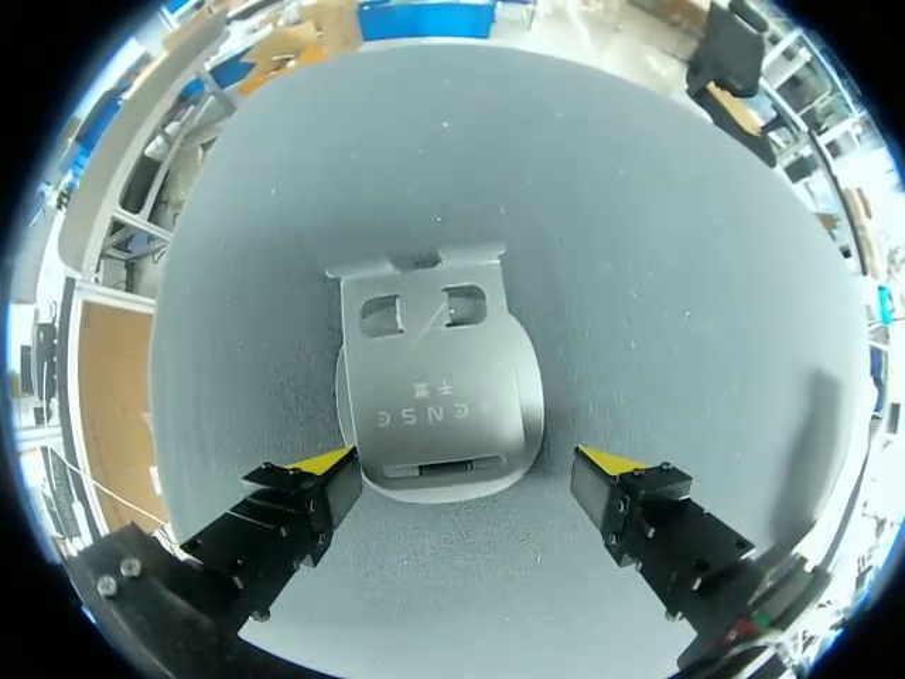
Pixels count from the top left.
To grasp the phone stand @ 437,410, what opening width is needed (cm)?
About 8.5 cm across.
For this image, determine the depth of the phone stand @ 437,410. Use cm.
It's roughly 9.9 cm from the lens.
